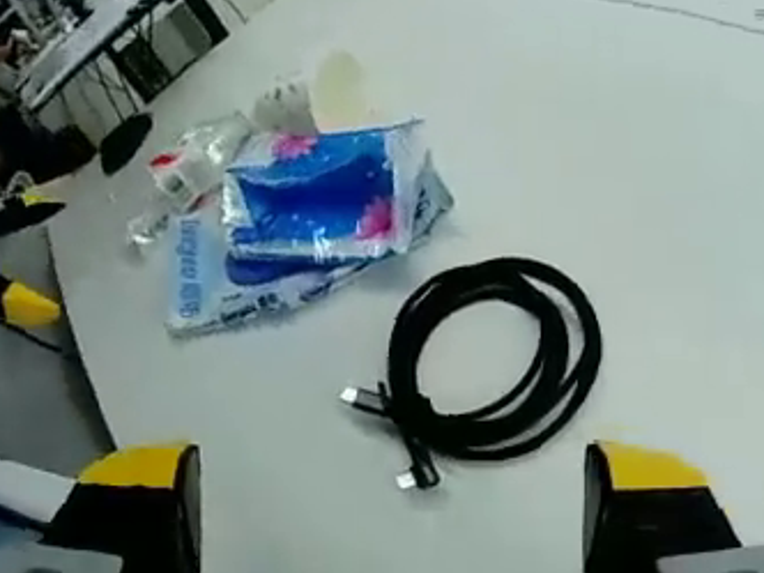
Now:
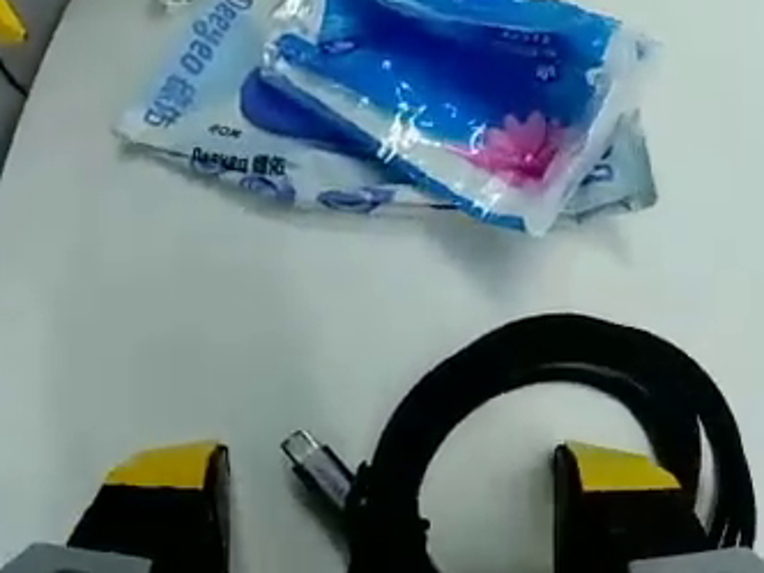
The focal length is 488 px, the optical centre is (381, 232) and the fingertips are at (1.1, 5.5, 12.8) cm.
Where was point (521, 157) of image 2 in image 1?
[380, 222]
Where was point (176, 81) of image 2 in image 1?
[186, 286]
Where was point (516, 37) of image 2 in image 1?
[346, 168]
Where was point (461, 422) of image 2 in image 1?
[422, 346]
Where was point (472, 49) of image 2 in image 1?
[331, 186]
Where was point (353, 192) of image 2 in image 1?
[314, 286]
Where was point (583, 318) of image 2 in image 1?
[463, 267]
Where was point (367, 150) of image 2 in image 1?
[309, 263]
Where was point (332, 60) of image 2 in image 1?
[267, 230]
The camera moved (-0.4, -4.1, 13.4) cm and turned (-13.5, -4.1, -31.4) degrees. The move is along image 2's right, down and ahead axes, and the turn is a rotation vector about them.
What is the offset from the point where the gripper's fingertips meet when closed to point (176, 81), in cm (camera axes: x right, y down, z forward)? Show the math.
In image 1: (186, 286)
Lens distortion: significant, but it mostly cancels in the depth
Corrected for the turn = (186, 286) rotated by (13.5, 4.1, 31.4) degrees = (251, 75)
Parallax in x = 251 - 176 = 75 px
Pixels from centre = 251 - 381 = -130 px
Depth = (focal length * move right - pixels from centre * move ahead) / parallax = (488 * (-0.4) - (-130) * 13.4) / 75 = (-195.2 - (-1742)) / 75 = 1546.8 / 75 = 20.6 cm
Right of the camera: about -9.6 cm
Down from the camera: about -7.0 cm
From the fingertips = (right, down, depth) - fingertips = (-9.6, -7.0, 20.6) - (1.1, 5.5, 12.8) = (-10.7, -12.5, 7.8) cm
Between the fingers? no
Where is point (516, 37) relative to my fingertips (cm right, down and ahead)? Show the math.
In image 1: (346, 168)
Lens distortion: too large to triangulate
Depth: about 14.4 cm
Right of the camera: about 4.4 cm
Down from the camera: about -6.3 cm
From the fingertips = (right, down, depth) - fingertips = (4.4, -6.3, 14.4) - (1.1, 5.5, 12.8) = (3.3, -11.8, 1.6) cm
Between the fingers? no
